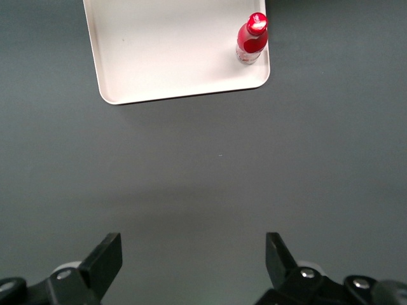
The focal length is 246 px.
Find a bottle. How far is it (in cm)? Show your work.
Pixel: (252, 38)
Endpoints: (237, 37), (267, 39)
Span in pixels = sqrt((267 - 237)**2 + (39 - 37)**2) = 30 px
Actual span ~ 5.0 cm
Distance from the camera = focal length * actual span / span in pixels = 246 * 5.0 / 30 = 41.0 cm
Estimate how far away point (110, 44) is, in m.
0.537
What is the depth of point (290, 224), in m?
0.571
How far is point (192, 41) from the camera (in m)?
0.524
